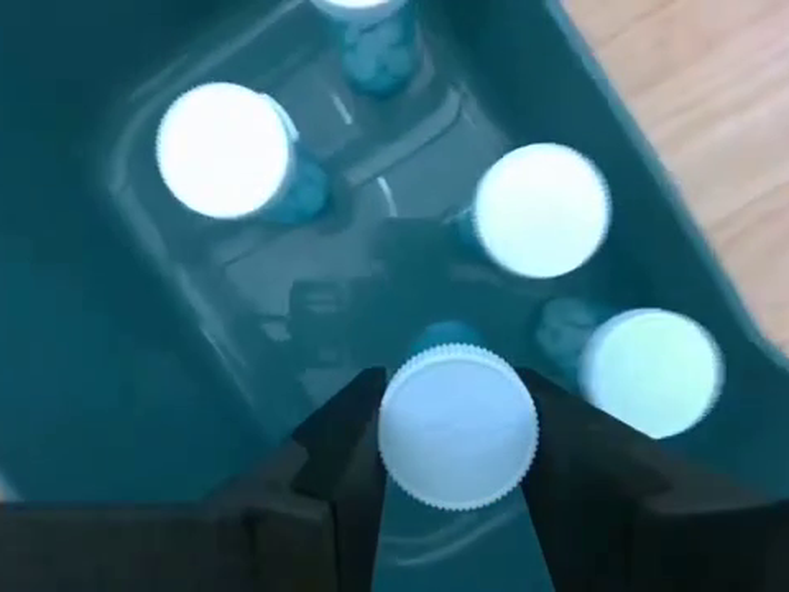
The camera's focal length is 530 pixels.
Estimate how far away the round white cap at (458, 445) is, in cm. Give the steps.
Actual span ≈ 2.6 cm
Edge pixels: (458, 344), (458, 508)
Span in the image = 508 - 344 = 164 px
Depth = focal length × actual span / span in the image = 530 × 2.6 / 164 = 8.4 cm
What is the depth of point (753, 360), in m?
0.117
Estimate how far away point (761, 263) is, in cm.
16.8
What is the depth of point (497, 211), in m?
0.105
